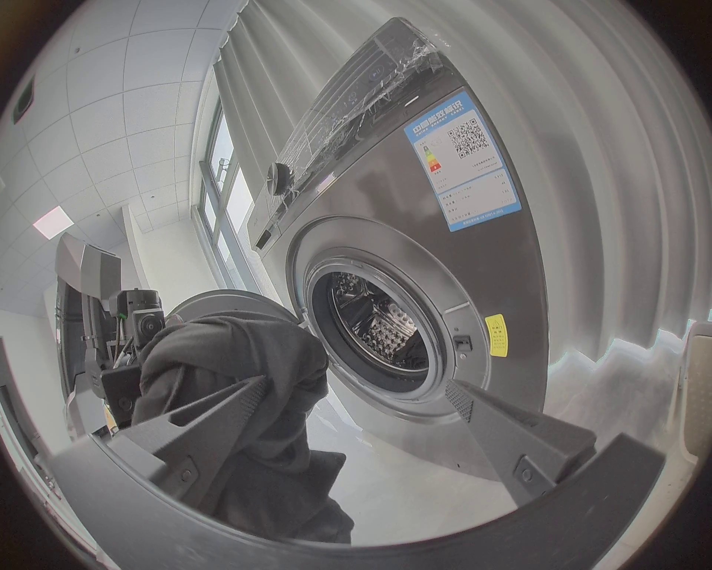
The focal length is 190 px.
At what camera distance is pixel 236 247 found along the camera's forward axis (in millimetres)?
2411

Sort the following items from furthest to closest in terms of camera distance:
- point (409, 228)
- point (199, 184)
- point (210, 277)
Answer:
1. point (210, 277)
2. point (199, 184)
3. point (409, 228)

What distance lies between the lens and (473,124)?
111mm

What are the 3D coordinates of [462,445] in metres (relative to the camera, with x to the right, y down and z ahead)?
(0.214, 0.323, 0.284)

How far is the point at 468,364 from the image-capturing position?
21.8 cm

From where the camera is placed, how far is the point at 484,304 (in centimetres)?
17.3

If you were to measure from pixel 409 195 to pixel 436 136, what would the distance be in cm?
6.2

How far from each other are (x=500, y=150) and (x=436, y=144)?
0.055 metres

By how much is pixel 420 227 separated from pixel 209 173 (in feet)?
11.011

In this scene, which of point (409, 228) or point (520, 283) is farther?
point (409, 228)

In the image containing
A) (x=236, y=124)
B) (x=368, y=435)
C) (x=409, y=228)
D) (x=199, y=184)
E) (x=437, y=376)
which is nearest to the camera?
(x=409, y=228)

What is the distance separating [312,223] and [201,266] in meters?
4.129

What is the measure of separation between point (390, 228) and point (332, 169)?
0.351 feet

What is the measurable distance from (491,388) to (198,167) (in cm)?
378.0

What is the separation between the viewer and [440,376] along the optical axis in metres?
0.259

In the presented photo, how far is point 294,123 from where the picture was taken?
0.724 meters

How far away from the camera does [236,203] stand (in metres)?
2.028

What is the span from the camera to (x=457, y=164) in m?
0.136

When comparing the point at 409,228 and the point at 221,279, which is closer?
the point at 409,228

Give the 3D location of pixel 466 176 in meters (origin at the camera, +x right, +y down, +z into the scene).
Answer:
(0.093, -0.091, 0.136)

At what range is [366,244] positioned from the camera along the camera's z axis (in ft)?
0.830

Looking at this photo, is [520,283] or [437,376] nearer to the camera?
[520,283]

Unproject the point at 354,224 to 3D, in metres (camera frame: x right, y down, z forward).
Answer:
(-0.002, -0.078, 0.247)
